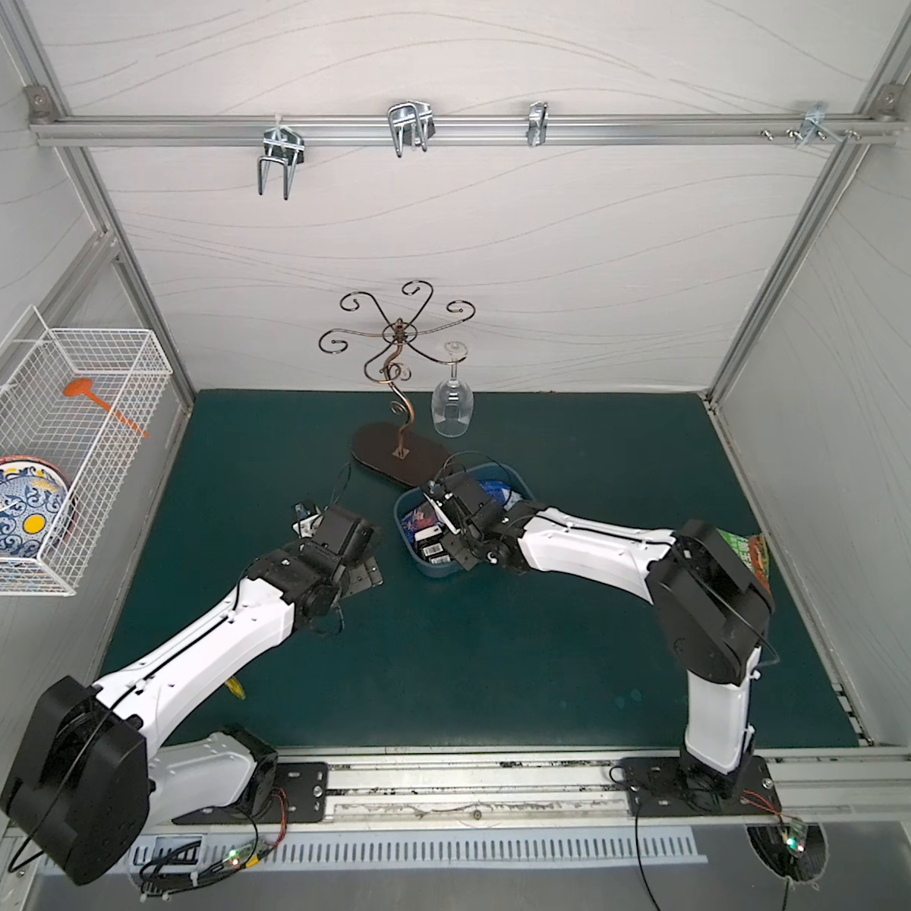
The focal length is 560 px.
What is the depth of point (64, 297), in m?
0.817
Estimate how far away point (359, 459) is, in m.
1.104
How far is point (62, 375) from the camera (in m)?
0.801
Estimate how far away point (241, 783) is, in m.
0.626
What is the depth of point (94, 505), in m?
0.643
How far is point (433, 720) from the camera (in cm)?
83.0
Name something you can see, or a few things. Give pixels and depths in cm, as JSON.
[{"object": "blue yellow patterned plate", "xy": [6, 507], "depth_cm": 63.2}, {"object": "white vent strip", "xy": [310, 849], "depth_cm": 71.5}, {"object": "white wire basket", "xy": [23, 482], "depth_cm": 63.1}, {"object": "metal scroll cup stand", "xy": [403, 452], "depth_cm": 111.1}, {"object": "orange plastic spoon", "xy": [80, 386], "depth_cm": 79.4}, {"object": "aluminium base rail", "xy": [395, 787], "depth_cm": 76.2}]
